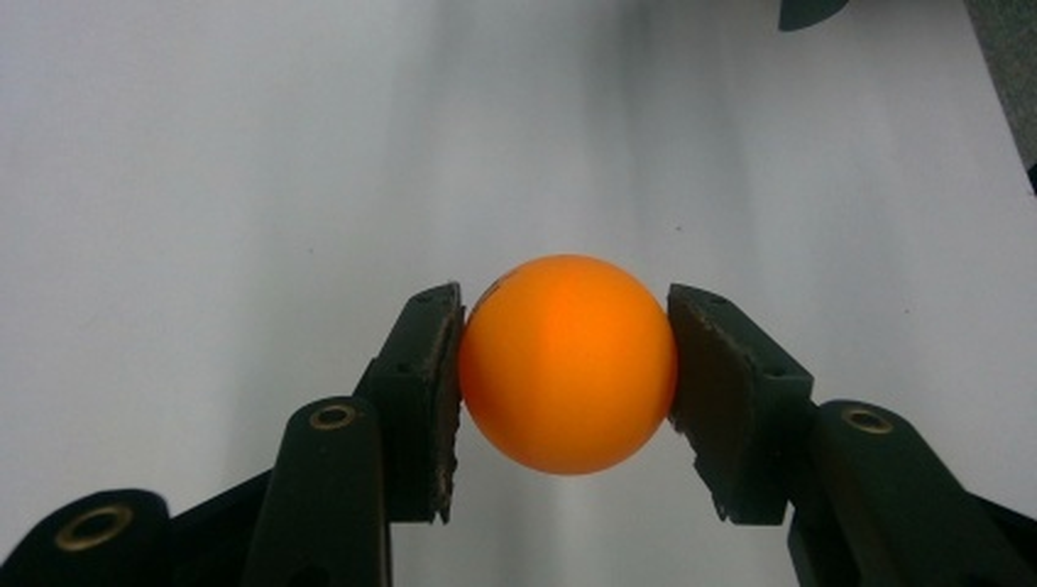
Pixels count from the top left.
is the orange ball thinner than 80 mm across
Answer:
Yes
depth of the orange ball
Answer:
Approximately 73 mm
